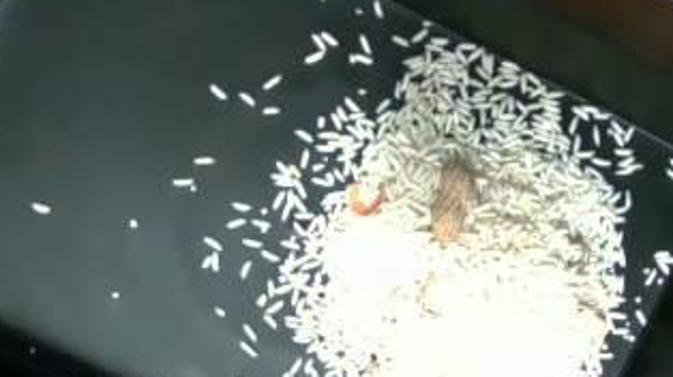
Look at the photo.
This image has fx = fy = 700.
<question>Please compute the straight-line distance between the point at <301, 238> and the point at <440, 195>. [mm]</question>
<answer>About 50 mm, straight-line.</answer>
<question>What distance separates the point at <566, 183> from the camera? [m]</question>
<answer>Roughly 0.233 m.</answer>
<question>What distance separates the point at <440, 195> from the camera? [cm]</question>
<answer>Maybe 23.6 cm.</answer>
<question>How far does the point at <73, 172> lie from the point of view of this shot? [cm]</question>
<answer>24.9 cm, roughly.</answer>
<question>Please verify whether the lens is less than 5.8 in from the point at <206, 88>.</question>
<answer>no</answer>
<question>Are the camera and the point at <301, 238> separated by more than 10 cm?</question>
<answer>yes</answer>
